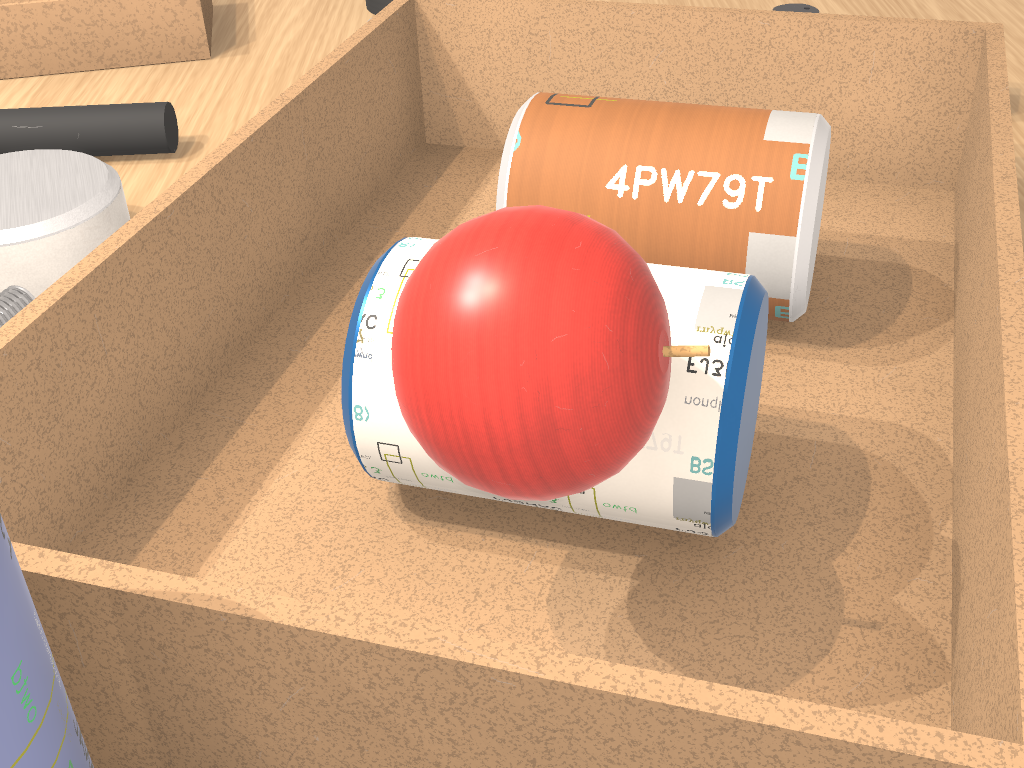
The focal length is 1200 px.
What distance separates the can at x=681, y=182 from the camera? 404 mm
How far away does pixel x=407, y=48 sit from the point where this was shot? 550 mm
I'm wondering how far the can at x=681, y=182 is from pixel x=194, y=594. 234 mm
